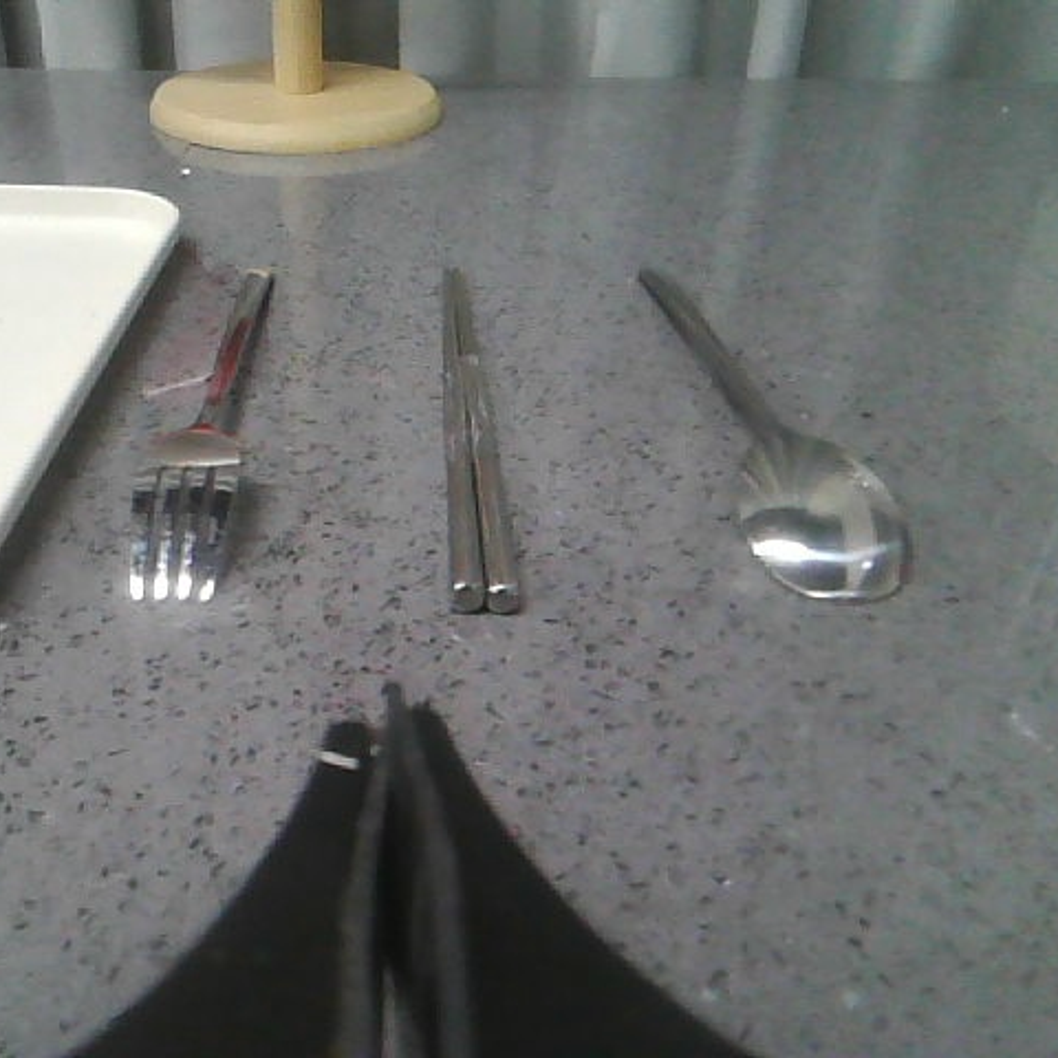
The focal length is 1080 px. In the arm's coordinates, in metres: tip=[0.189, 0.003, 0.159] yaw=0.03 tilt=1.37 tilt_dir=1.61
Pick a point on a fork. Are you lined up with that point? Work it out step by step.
Fork: pixel (195, 450)
Where the gripper would land if lowered straight down: below the picture
Error right in the picture ≈ -0.047 m
Error up in the picture ≈ 0.136 m
Picture right, in the arm's axes = (cos(yaw), sin(yaw)) = (cos(0.03), sin(0.03)) = (1.000, 0.030)
Picture up, in the arm's axes = (-sin(yaw), cos(yaw)) = (-0.030, 1.000)
Move = error right × picture right + error up × picture up = -0.047 × (1.000, 0.030) + 0.136 × (-0.030, 1.000) = (-0.051, 0.135) m
New position = tip + move = (0.189, 0.003) + (-0.051, 0.135) = (0.138, 0.138) m
Length of the move = √((-0.051)² + 0.135²) = 0.144 m
Lined up (within 0.02 m)? 0.144 ≥ 0.02, so no
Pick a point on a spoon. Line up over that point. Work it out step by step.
Spoon: pixel (785, 466)
Where the gripper would land if lowered straight down: below the picture
Error right in the picture ≈ 0.097 m
Error up in the picture ≈ 0.155 m
Picture right, in the arm's axes = (cos(yaw), sin(yaw)) = (cos(0.03), sin(0.03)) = (1.000, 0.030)
Picture up, in the arm's axes = (-sin(yaw), cos(yaw)) = (-0.030, 1.000)
Move = error right × picture right + error up × picture up = 0.097 × (1.000, 0.030) + 0.155 × (-0.030, 1.000) = (0.092, 0.158) m
New position = tip + move = (0.189, 0.003) + (0.092, 0.158) = (0.281, 0.161) m
Length of the move = √(0.092² + 0.158²) = 0.183 m
Lined up already (within 0.02 m)? 0.183 ≥ 0.02, so no
